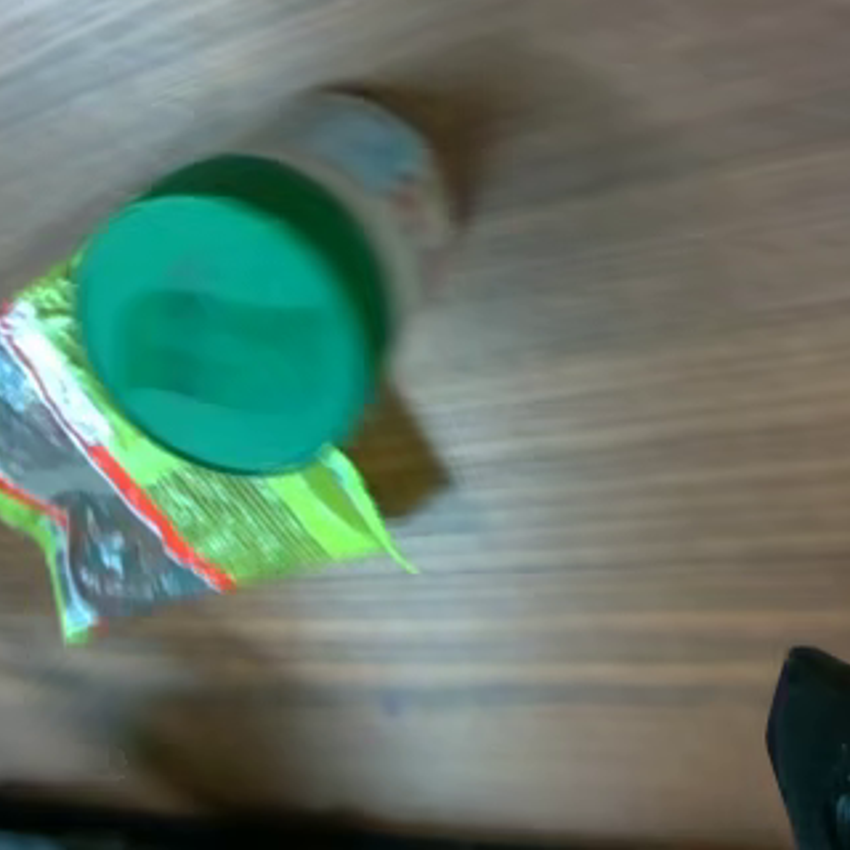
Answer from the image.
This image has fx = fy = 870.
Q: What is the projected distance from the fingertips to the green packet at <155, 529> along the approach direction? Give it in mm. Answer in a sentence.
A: Along the tool axis, the green packet at <155, 529> sits beyond the tool tip by 173 mm.
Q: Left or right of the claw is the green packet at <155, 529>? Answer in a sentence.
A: To reach the green packet at <155, 529>, the hand has to go left.
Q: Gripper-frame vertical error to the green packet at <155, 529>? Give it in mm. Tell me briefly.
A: Shift 101 mm down.
